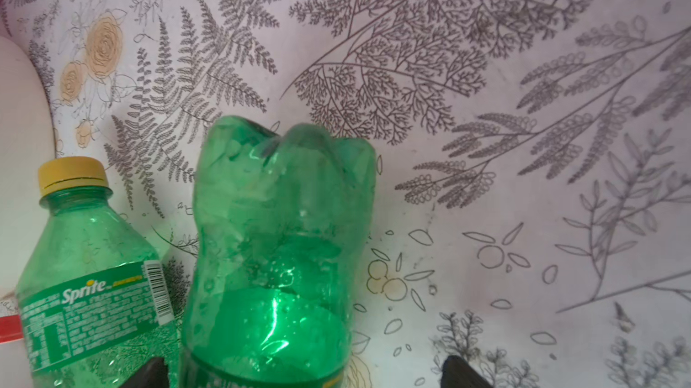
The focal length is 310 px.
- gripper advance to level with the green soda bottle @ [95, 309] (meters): 0.04
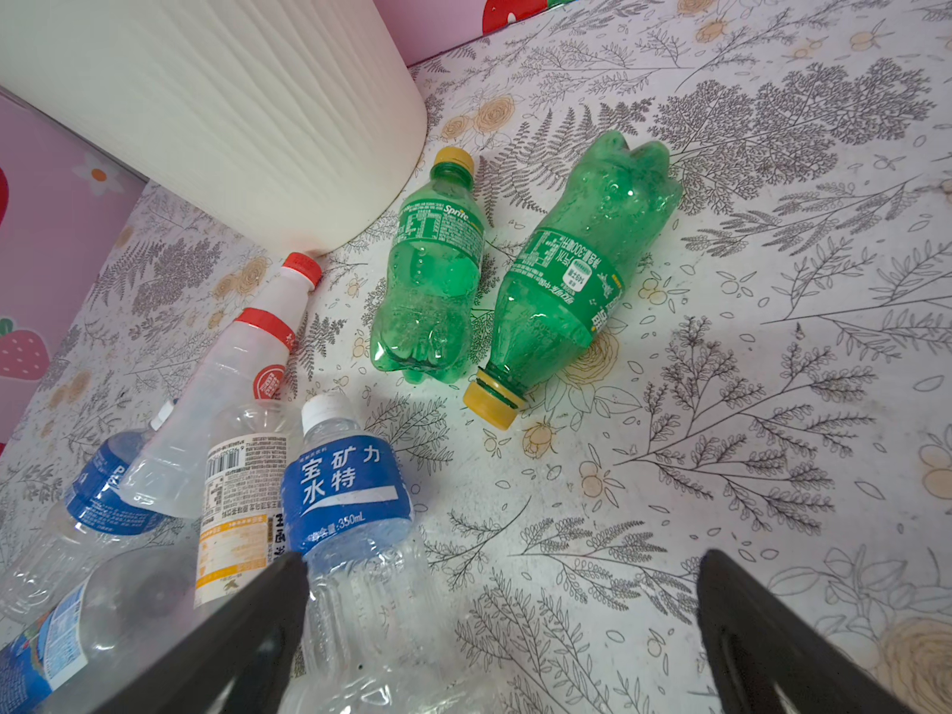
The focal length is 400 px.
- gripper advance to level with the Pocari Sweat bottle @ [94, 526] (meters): 0.14
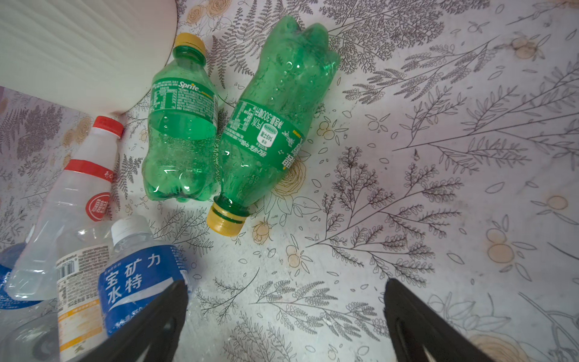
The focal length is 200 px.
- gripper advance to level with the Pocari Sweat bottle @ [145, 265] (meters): 0.06
